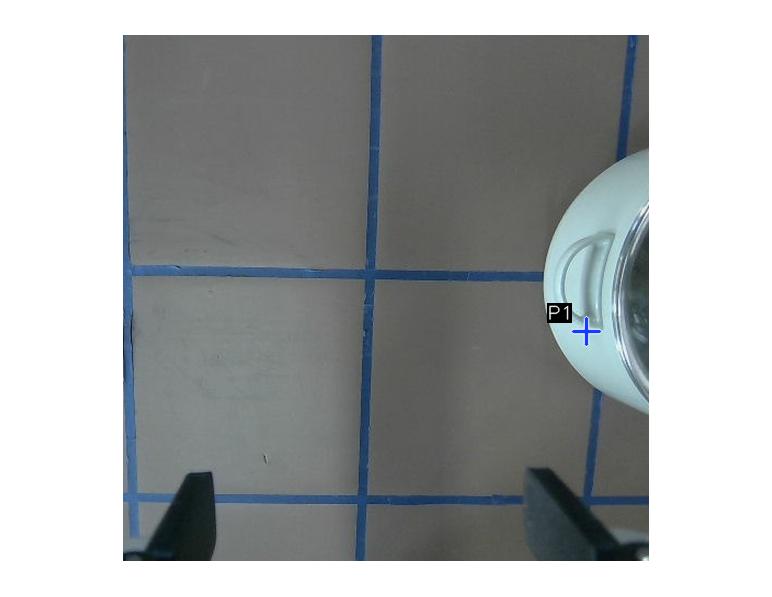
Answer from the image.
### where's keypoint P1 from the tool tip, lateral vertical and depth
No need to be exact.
right: 20 cm, up: 0 cm and forward: 26 cm

